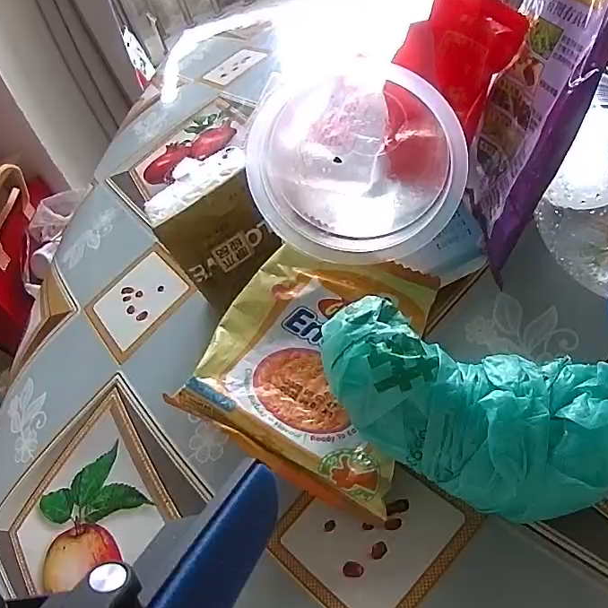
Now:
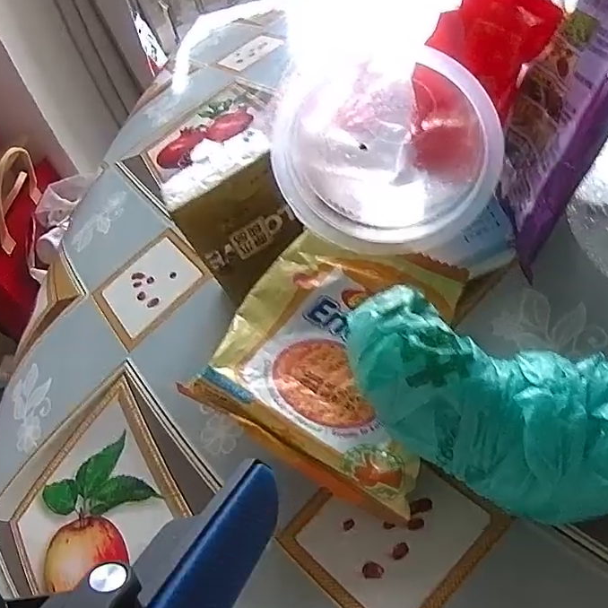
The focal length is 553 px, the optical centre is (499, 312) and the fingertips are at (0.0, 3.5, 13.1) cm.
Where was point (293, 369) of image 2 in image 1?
[273, 377]
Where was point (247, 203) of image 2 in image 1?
[226, 218]
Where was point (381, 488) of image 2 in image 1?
[358, 490]
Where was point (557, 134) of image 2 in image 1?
[524, 142]
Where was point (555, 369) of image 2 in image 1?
[519, 372]
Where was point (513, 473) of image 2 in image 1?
[479, 473]
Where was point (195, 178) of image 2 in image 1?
[176, 196]
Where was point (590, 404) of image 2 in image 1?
[553, 405]
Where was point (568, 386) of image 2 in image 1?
[532, 388]
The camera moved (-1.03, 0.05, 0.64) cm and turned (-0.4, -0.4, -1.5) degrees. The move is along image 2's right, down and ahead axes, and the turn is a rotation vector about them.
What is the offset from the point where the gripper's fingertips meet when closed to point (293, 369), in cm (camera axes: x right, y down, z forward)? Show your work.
Same point in image 1: (273, 377)
Lens distortion: too large to triangulate
Estimated depth ~ 19.6 cm
Right of the camera ~ -7.7 cm
Down from the camera ~ 2.1 cm
From the fingertips = (right, down, depth) - fingertips = (-7.7, 2.1, 19.6) - (0.0, 3.5, 13.1) = (-7.7, -1.4, 6.5) cm
Between the fingers? no
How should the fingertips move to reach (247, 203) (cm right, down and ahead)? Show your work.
Same point in image 1: (226, 218)
Lens distortion: too large to triangulate
Estimated depth ~ 22.4 cm
Right of the camera ~ -11.2 cm
Down from the camera ~ -4.9 cm
From the fingertips = (right, down, depth) - fingertips = (-11.2, -4.9, 22.4) - (0.0, 3.5, 13.1) = (-11.2, -8.4, 9.3) cm
Between the fingers? no
